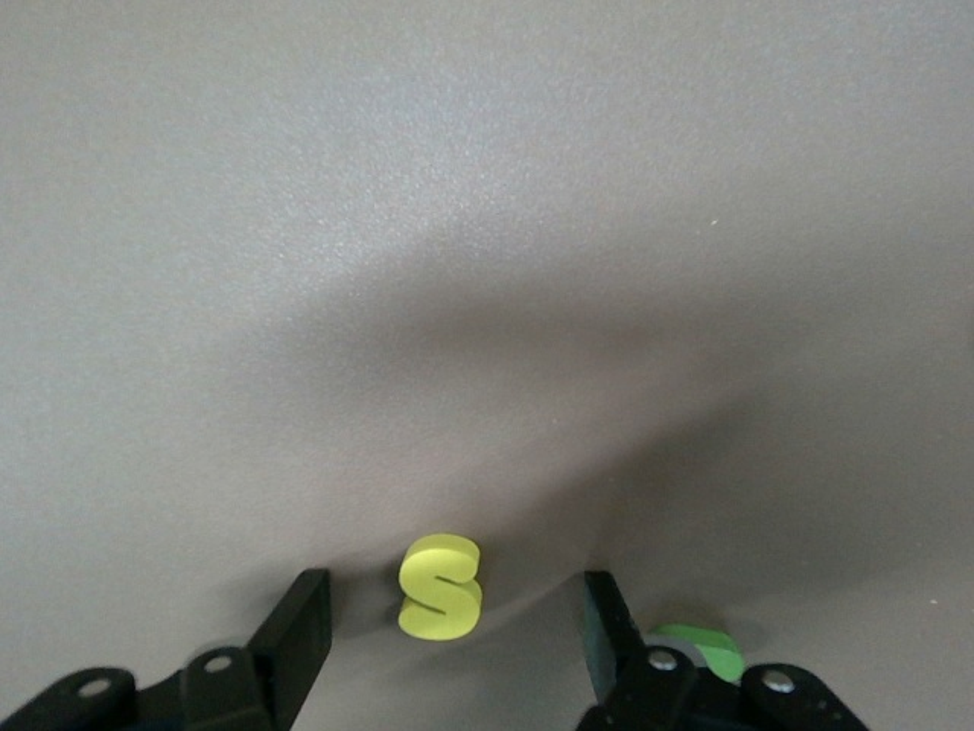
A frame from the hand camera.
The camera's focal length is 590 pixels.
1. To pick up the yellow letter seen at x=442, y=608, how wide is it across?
Approximately 2 centimetres.
